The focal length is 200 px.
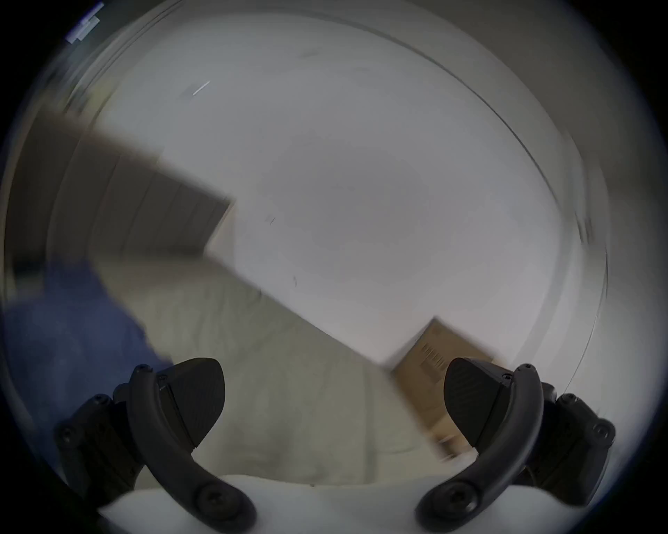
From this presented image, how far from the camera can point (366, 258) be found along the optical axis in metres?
1.17

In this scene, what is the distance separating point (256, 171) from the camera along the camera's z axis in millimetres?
1064

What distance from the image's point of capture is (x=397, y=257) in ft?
3.88

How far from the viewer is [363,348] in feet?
3.98

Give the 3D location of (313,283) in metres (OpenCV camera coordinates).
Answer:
(-0.118, 0.089, 1.150)

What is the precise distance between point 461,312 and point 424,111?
5.204ft

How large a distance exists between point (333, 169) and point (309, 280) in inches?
27.01

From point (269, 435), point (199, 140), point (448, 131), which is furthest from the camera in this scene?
point (448, 131)

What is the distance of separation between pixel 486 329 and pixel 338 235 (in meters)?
1.45

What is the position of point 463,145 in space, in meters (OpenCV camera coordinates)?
(1.043, -0.990, 1.171)

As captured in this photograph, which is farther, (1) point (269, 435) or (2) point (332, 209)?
(2) point (332, 209)

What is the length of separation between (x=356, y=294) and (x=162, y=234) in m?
1.05

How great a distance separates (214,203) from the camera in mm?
847

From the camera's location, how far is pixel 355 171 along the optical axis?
3.676 ft

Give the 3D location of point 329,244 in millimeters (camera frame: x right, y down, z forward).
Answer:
(-28, -134, 1140)

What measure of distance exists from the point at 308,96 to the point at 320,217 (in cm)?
92.6

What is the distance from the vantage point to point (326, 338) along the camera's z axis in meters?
1.16

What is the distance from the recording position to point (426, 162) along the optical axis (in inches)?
45.47

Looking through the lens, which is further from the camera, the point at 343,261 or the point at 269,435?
the point at 343,261

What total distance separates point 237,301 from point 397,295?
922mm

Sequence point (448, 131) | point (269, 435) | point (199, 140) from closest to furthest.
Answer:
1. point (269, 435)
2. point (199, 140)
3. point (448, 131)

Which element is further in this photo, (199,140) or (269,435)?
(199,140)

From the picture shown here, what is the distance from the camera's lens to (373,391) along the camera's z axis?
0.87 m
